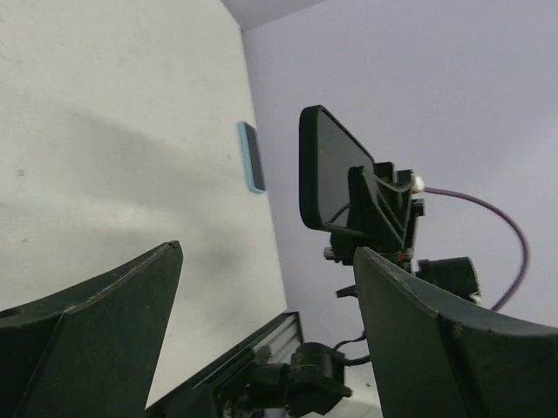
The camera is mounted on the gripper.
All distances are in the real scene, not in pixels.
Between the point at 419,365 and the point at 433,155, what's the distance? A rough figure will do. Approx. 76 cm.
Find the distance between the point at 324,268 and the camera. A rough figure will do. Approx. 80 cm.
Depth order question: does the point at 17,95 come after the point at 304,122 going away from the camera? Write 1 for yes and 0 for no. 1
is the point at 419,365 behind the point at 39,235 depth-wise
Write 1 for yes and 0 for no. 0
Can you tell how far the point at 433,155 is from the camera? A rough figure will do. Approx. 76 cm.
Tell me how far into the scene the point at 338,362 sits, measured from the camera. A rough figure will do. Approx. 48 cm.
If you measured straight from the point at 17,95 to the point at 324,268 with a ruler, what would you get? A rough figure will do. Approx. 66 cm.
